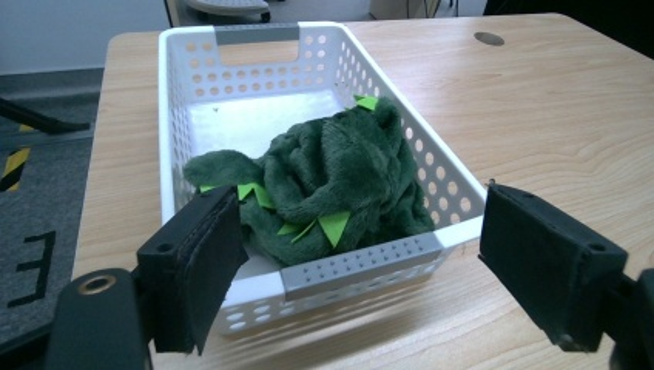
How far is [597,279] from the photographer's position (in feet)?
0.210

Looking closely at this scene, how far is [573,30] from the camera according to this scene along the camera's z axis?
1.962ft

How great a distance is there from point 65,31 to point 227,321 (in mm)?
1454

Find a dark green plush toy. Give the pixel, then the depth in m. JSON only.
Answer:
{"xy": [337, 174], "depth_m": 0.170}

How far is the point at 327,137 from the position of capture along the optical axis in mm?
189

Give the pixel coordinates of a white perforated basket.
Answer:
(176, 114)

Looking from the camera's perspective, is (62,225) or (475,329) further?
(62,225)

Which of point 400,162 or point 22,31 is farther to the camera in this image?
point 22,31

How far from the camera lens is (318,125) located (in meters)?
0.213

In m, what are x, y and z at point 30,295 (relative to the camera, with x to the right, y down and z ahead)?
(-0.693, 0.257, 0.775)

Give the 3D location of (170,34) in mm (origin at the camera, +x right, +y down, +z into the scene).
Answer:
(-135, -129, 285)

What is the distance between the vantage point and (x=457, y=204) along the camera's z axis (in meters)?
0.211

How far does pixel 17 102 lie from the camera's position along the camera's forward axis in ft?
3.964

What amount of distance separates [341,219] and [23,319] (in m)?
0.932

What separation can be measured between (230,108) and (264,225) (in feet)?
0.619

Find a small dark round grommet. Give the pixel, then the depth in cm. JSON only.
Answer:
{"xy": [489, 39], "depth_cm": 53.4}

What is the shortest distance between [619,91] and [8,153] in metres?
1.526

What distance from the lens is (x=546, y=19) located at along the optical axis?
2.039 feet

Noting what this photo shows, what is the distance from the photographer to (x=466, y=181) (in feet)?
0.654

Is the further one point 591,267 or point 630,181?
point 630,181
